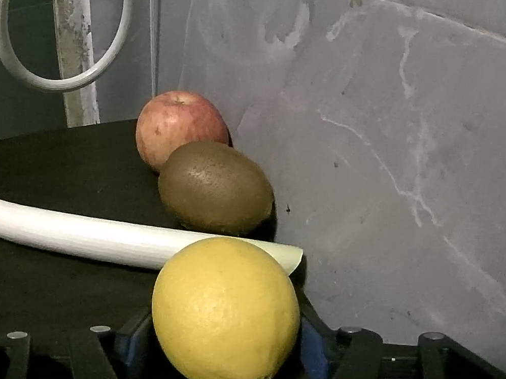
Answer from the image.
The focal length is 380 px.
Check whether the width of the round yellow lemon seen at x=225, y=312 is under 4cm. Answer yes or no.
No
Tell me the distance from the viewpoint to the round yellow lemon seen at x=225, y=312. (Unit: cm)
Approx. 10.9cm
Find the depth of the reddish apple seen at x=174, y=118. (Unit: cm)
Approx. 23.8cm
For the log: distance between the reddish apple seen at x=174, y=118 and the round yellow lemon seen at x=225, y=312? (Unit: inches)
Approx. 6.4in
